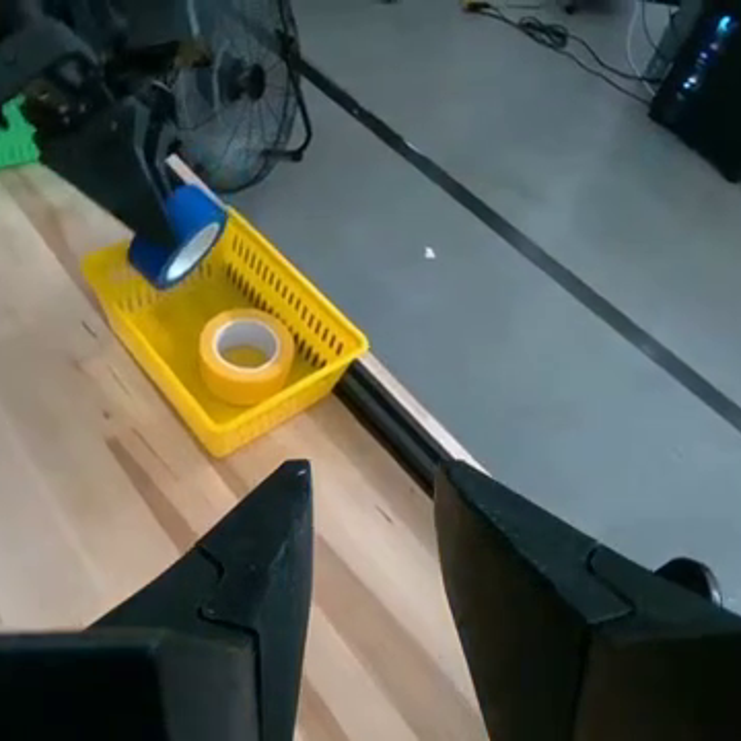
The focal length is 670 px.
Q: In the picture, is moving to the blue tape roll at pixel (198, 217) from the centre a move towards or away from the left edge?
A: Towards
Q: Is the pixel column number of the yellow tape roll at pixel (245, 336) lower than that of the image's centre column?
A: Yes
Q: If an object at the centre and the yellow basket at pixel (245, 278) were listed from left to right, would the yellow basket at pixel (245, 278) be listed after or before the centre object?
A: Before
